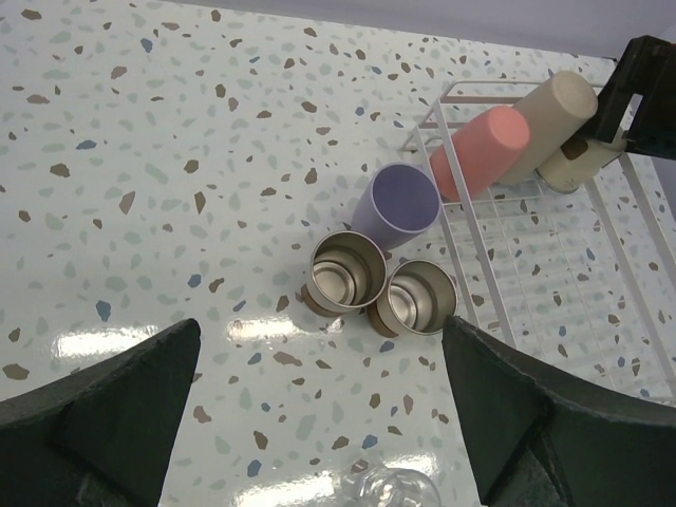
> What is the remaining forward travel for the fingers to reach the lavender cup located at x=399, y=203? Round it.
The gripper's remaining advance to be level with the lavender cup located at x=399, y=203 is 11in.
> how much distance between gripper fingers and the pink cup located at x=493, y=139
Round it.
The straight-line distance between the gripper tips and the pink cup located at x=493, y=139 is 13in.
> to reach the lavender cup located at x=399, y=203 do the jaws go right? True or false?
True.
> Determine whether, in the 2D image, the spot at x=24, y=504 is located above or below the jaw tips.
The spot at x=24, y=504 appears below the jaw tips in the 2D image.
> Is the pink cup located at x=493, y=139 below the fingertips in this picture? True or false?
False.
